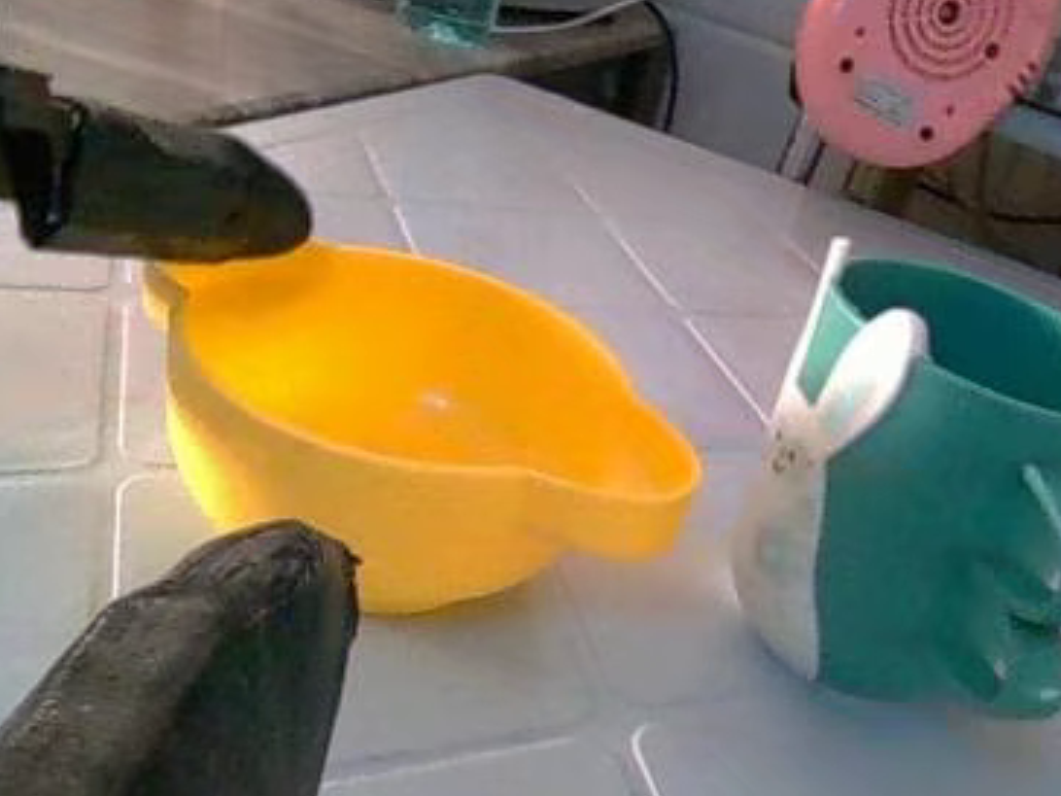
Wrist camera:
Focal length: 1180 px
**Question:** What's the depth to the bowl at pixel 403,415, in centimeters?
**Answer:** About 32.3 cm

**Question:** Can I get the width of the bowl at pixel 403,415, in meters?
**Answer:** About 0.110 m

